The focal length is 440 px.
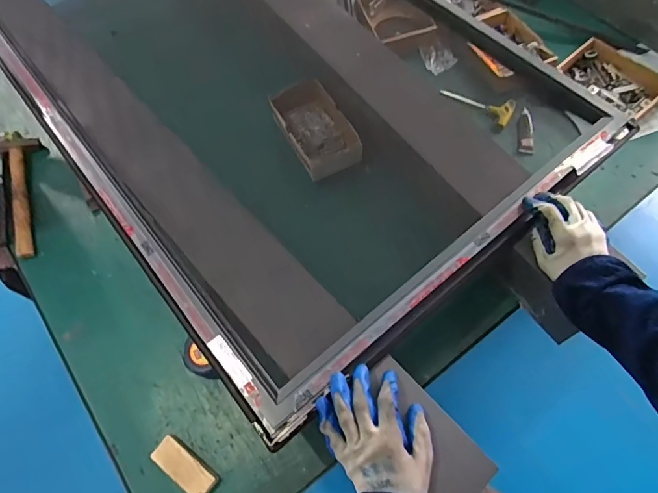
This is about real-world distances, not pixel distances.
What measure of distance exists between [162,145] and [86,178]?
189 millimetres

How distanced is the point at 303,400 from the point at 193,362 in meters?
0.220

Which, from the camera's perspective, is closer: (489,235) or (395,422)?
(395,422)

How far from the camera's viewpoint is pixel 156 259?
0.610 meters

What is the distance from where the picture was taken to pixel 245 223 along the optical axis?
65.5cm

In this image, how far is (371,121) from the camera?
744mm

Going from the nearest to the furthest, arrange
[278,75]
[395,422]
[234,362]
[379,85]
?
[395,422] → [234,362] → [379,85] → [278,75]

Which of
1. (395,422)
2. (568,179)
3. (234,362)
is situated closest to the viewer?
(395,422)

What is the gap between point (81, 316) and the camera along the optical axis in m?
0.748

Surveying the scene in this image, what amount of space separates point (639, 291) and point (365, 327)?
31.4 centimetres

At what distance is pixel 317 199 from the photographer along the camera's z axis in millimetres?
805

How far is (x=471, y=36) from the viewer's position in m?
0.817

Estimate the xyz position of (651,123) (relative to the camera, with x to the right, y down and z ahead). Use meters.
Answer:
(0.641, -0.244, 0.848)

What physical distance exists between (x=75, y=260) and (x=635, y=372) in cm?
85.3

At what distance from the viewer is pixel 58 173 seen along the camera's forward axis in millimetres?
884

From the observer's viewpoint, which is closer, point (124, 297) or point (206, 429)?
point (206, 429)

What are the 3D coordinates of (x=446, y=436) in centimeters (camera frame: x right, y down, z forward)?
(13.7, 22.2, 50.3)

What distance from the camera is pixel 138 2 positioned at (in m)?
1.128

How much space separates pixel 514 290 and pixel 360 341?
0.943 feet

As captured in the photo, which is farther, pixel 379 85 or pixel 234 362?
pixel 379 85

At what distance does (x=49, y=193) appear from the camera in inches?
33.58

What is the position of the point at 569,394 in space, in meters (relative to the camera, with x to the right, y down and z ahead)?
(0.388, 0.238, 0.686)

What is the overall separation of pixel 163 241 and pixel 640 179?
2.711ft
